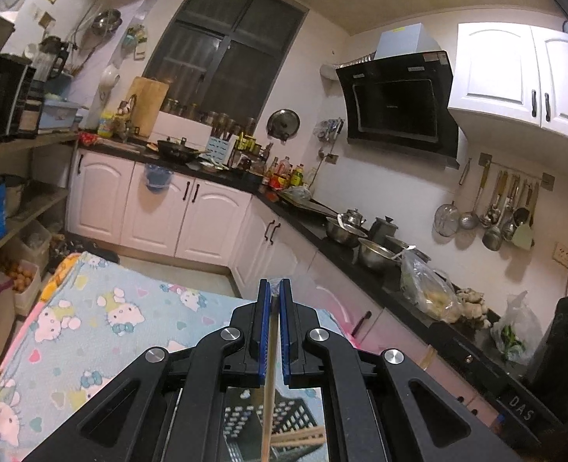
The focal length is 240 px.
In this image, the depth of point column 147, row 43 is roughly 126.1 centimeters.
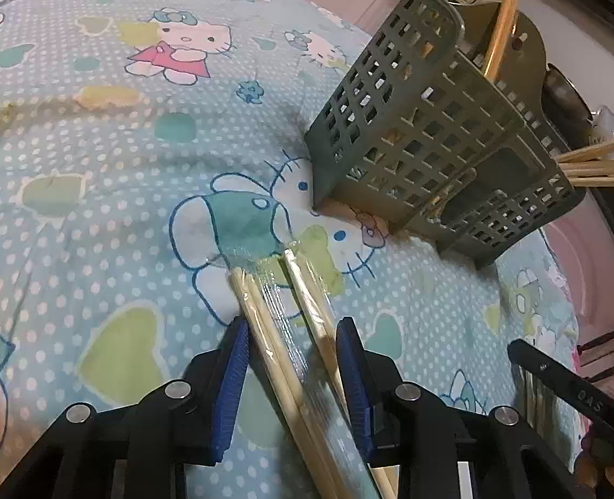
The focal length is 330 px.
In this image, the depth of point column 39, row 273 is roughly 8.1 centimeters.
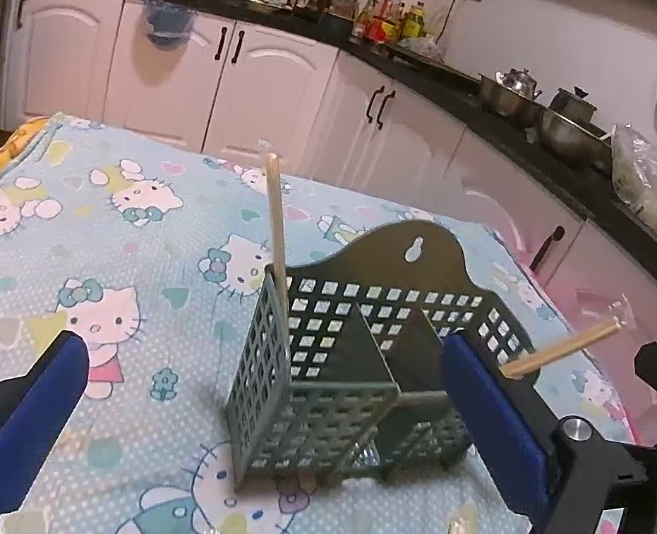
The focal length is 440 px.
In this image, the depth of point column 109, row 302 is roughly 31.0 centimeters.
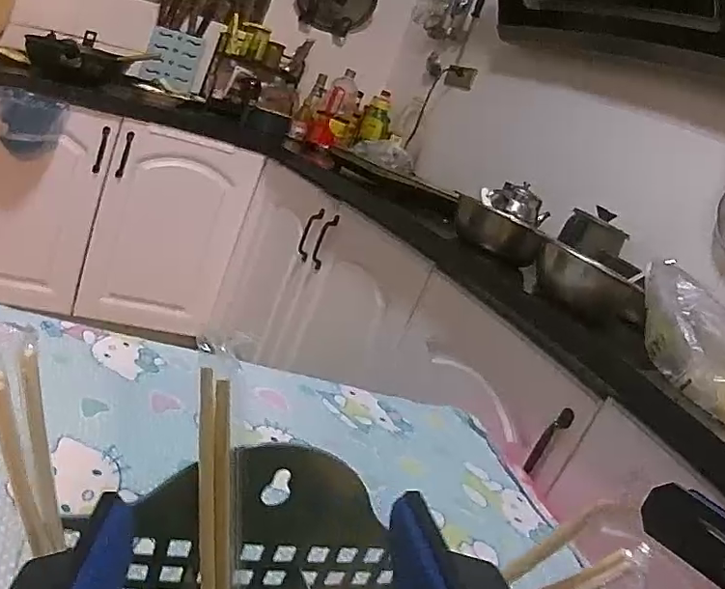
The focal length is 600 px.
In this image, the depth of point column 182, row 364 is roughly 56.1 centimeters.
